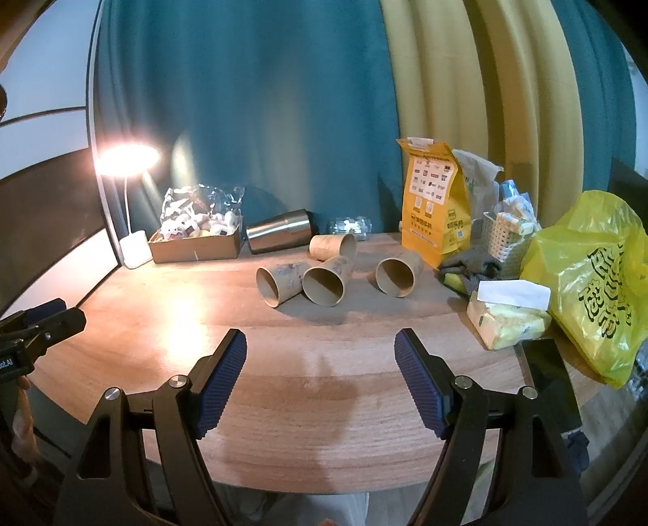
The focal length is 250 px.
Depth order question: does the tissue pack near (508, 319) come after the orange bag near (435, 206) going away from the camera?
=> nope
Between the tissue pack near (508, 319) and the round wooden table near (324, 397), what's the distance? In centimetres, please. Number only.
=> 26.5
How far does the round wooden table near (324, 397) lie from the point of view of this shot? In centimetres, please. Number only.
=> 26.3
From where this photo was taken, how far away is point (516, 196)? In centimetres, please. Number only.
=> 36.8
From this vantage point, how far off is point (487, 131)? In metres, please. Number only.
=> 0.499
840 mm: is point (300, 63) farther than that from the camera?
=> nope
